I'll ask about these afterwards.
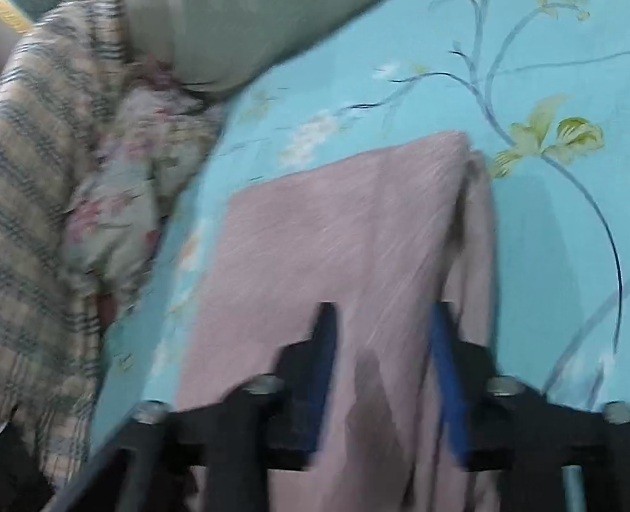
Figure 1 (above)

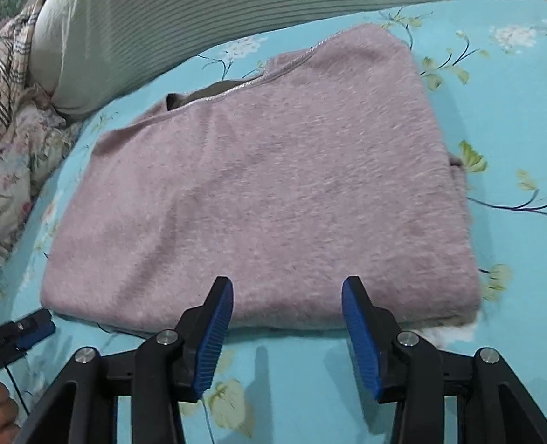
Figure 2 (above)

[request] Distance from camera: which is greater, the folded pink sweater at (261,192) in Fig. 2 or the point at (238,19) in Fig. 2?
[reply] the point at (238,19) in Fig. 2
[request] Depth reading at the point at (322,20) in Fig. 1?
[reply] 42.7 cm
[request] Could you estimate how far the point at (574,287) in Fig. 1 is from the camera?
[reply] 13.6 cm
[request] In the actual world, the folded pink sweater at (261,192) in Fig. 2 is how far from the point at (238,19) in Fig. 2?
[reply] 38.3 cm
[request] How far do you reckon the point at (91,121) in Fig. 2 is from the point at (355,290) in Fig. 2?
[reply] 71.7 cm
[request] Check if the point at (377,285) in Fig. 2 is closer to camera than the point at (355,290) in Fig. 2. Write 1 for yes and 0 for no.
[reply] 0
